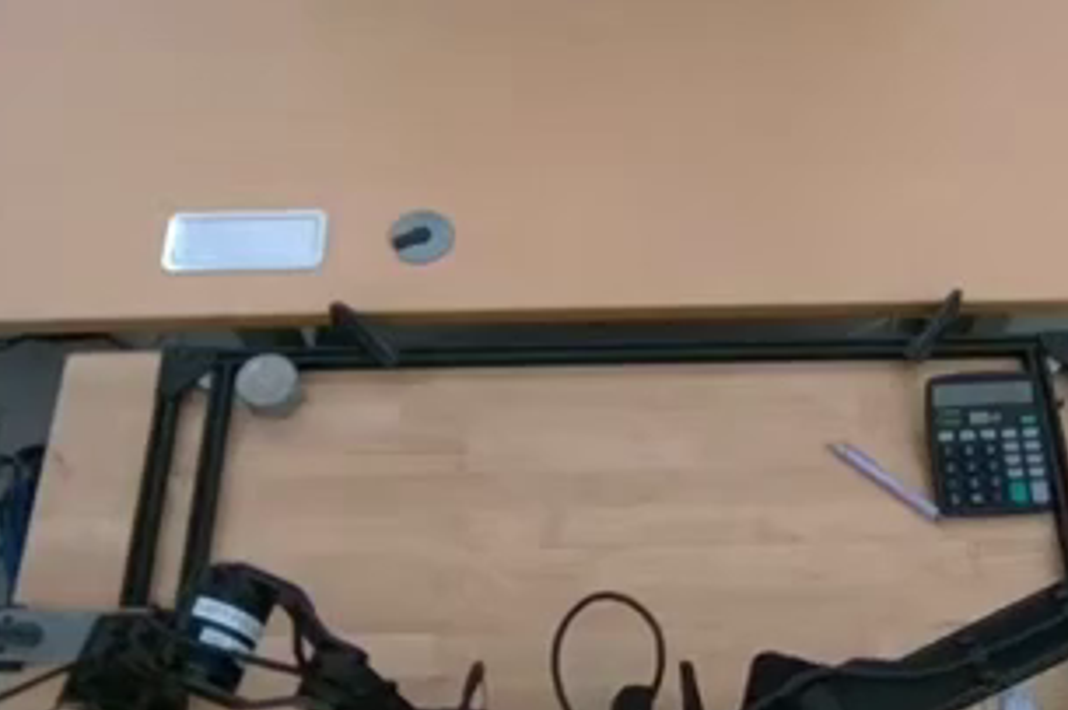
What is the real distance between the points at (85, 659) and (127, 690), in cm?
5.4
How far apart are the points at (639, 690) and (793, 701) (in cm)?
29.8
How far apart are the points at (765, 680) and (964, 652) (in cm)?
21.5
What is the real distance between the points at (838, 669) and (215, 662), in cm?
38.5
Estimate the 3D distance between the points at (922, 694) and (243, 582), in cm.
43.4
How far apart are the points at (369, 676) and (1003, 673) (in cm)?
41.5
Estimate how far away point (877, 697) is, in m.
0.653
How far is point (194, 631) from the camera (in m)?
0.699
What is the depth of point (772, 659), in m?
0.847
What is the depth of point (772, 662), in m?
0.846
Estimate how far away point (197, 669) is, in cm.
70.2
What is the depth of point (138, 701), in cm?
89.9
